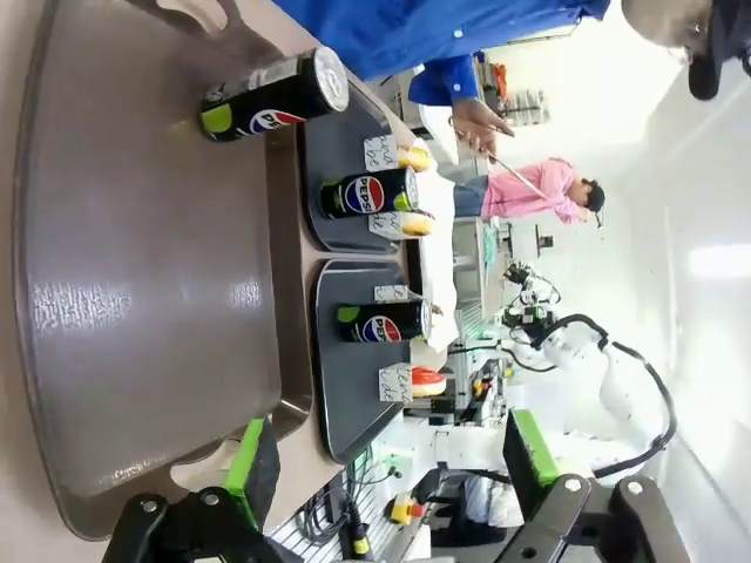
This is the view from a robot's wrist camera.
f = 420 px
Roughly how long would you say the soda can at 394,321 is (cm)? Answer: ~11.9 cm
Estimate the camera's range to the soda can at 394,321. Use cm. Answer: ~52.5 cm
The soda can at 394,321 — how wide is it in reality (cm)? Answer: ~4.9 cm
